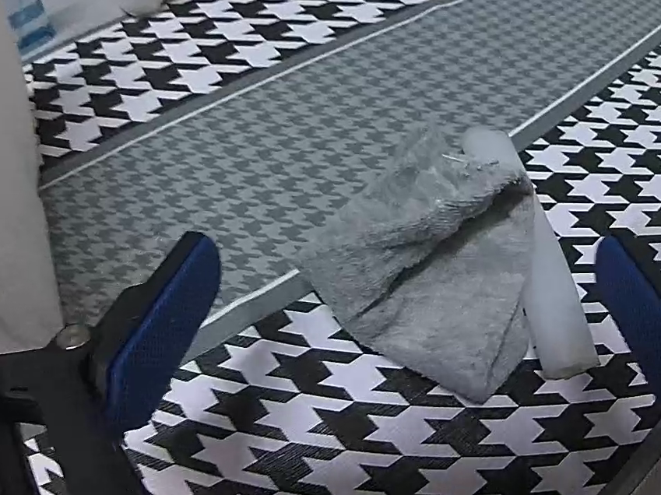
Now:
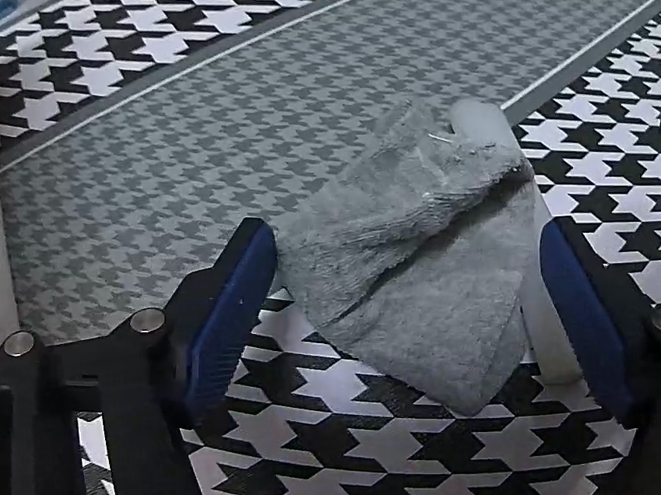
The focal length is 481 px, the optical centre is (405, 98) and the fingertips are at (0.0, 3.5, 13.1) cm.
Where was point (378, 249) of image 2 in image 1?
[396, 250]
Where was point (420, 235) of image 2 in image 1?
[433, 238]
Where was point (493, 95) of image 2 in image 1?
[502, 123]
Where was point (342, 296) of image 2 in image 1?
[366, 292]
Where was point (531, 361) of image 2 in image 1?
[533, 357]
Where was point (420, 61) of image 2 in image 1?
[435, 93]
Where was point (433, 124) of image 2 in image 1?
[446, 147]
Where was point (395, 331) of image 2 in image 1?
[411, 326]
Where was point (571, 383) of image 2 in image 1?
[569, 377]
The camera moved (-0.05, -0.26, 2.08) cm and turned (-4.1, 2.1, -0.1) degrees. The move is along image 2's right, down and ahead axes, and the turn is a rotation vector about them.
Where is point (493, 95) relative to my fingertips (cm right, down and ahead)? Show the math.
Match in image 1: (502, 123)
Lens distortion: small
With the camera's turn undone = (502, 123) rotated by (4.1, -2.1, 0.1) degrees = (484, 89)
Parallax in x = 484 - 493 = -9 px, too small to triangulate
Depth: about 20.1 cm
Right of the camera = (x - centre x) * depth / focal length = (493 - 405) * 20.1 / 481 = 3.7 cm
Down from the camera = (y - centre y) * depth / focal length = (95 - 98) * 20.1 / 481 = -0.1 cm
Offset = (right, down, depth) - fingertips = (3.7, -0.1, 20.1) - (0.0, 3.5, 13.1) = (3.7, -3.6, 7.0) cm
Is that point where the fingertips would close? no
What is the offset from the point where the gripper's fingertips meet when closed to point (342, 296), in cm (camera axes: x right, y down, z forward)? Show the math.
Match in image 1: (366, 292)
Lens distortion: noticeable, but triangulation still works here
With the camera's turn undone = (366, 292) rotated by (4.1, -2.1, 0.1) degrees = (349, 254)
Parallax in y = 254 - 296 = -42 px
Pixels from centre = 254 - 98 = 156 px
Depth = (focal length * move down - pixels from centre * move ahead) / parallax = (481 * (-0.26) - 156 * 2.08) / (-42) = (-125.06 - 324.48) / (-42) = -449.54 / (-42) = 10.7 cm
Right of the camera: about -1.5 cm
Down from the camera: about 4.7 cm
Offset = (right, down, depth) - fingertips = (-1.5, 4.7, 10.7) - (0.0, 3.5, 13.1) = (-1.5, 1.2, -2.4) cm
Is that point where the fingertips would close? maybe
